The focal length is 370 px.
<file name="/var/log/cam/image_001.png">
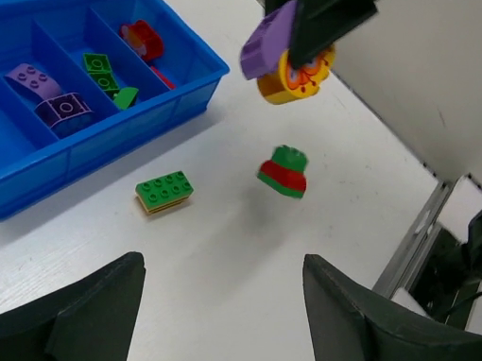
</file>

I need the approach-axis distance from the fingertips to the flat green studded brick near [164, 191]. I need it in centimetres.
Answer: 22.5
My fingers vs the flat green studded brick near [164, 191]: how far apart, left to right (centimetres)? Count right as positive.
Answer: -8.0
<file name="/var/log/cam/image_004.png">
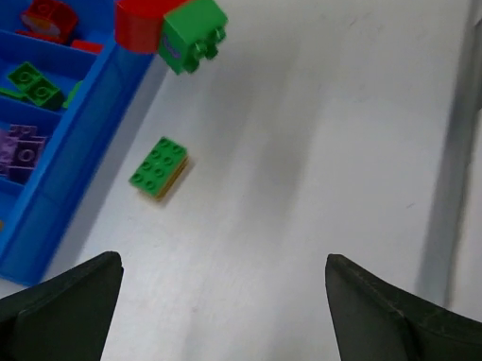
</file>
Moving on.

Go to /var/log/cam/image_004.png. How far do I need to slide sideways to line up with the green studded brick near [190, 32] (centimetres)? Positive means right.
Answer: -1.9
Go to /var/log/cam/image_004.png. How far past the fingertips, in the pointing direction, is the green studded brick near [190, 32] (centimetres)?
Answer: 12.1
